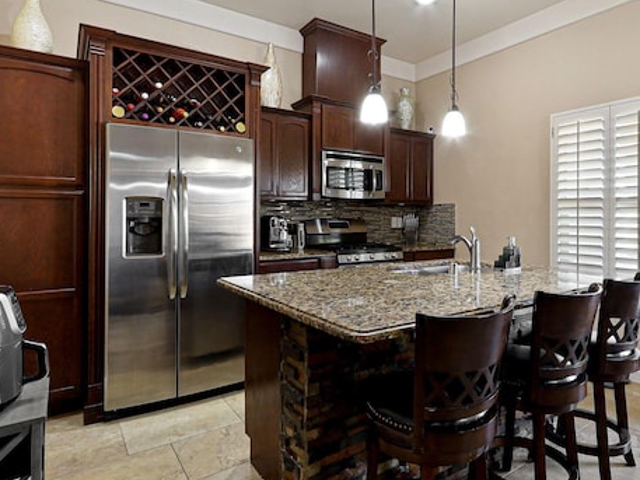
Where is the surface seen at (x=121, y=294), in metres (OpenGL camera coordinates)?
(-1.27, -0.34, -2.82)

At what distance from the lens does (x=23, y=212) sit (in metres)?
2.72

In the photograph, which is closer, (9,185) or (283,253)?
(9,185)

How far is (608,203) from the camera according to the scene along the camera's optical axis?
3178 millimetres

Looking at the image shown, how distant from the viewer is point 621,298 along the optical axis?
5.84 feet

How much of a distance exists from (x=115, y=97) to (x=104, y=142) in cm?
35

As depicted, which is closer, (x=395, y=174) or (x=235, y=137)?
(x=235, y=137)

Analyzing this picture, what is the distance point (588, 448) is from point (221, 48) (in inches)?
158

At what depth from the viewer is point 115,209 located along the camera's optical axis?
2.77m

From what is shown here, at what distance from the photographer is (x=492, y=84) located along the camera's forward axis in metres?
4.10

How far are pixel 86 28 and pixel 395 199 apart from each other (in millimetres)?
3179

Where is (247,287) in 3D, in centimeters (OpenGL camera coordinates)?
(-33, -21, -196)

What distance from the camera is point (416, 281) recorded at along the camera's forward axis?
7.10ft

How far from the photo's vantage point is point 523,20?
148 inches

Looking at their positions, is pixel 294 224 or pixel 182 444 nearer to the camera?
pixel 182 444

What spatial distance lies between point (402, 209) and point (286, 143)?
6.12 ft

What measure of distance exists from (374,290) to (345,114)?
273 centimetres

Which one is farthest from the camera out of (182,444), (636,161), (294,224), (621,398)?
(294,224)

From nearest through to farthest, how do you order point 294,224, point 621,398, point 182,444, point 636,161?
point 621,398
point 182,444
point 636,161
point 294,224

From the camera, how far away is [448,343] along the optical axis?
1.23 meters

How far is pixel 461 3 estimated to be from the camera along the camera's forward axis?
138 inches

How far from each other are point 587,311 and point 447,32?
11.7ft

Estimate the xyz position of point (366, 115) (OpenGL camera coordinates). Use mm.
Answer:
(286, 757, -2474)
